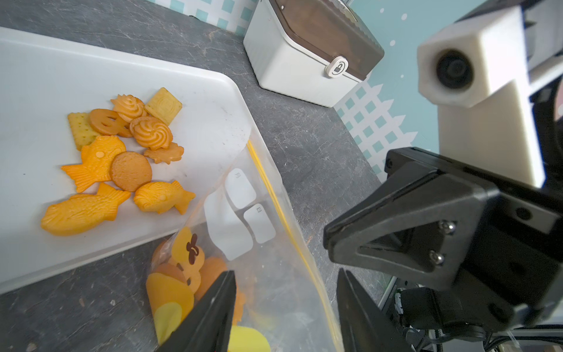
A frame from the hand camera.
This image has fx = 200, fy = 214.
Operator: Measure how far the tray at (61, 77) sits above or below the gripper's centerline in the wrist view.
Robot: Up 7.5 cm
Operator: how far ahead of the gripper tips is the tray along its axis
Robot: About 20.0 cm
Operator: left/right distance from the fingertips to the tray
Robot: Left 27.1 cm
